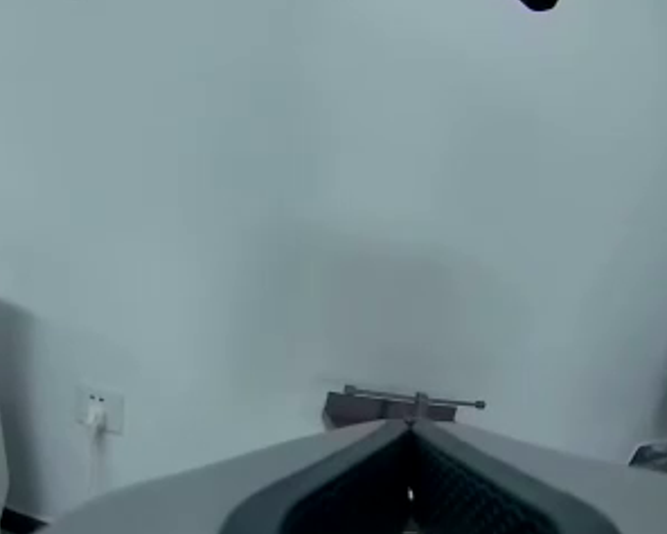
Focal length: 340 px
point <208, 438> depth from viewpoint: 58 cm
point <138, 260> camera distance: 50 cm
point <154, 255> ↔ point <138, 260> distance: 3 cm
